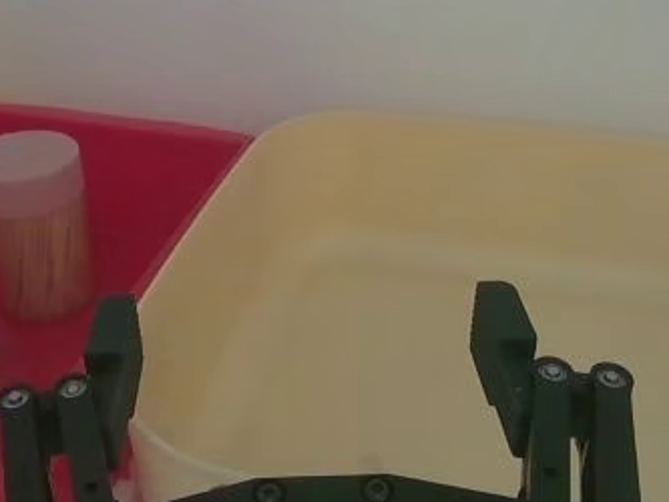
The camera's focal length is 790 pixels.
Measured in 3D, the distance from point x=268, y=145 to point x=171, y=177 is 2 in.
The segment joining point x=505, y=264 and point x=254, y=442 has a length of 7 in.
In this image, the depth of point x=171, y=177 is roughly 16 in.
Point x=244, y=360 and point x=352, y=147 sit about 5 in from each other.
